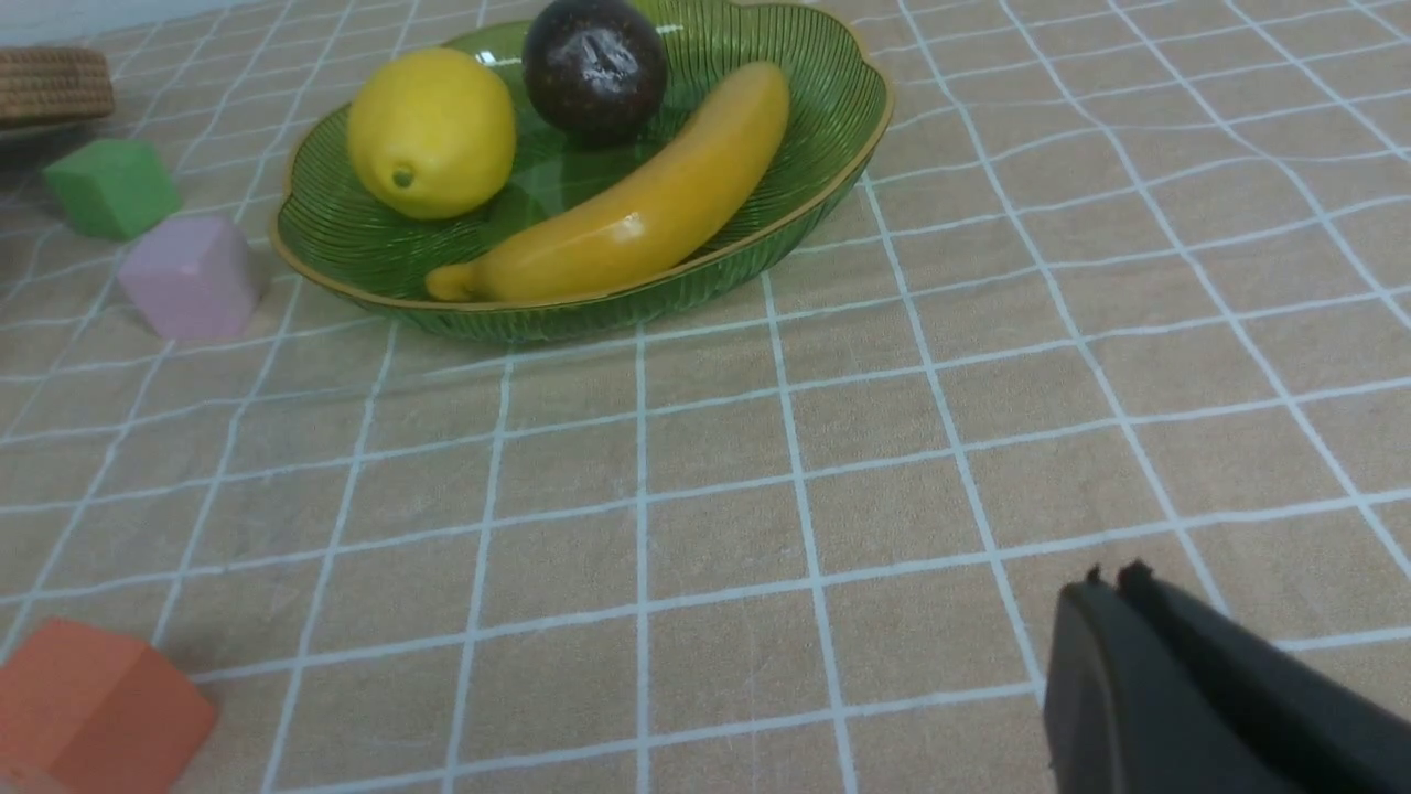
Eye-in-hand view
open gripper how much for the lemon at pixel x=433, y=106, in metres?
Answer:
approximately 0.065 m
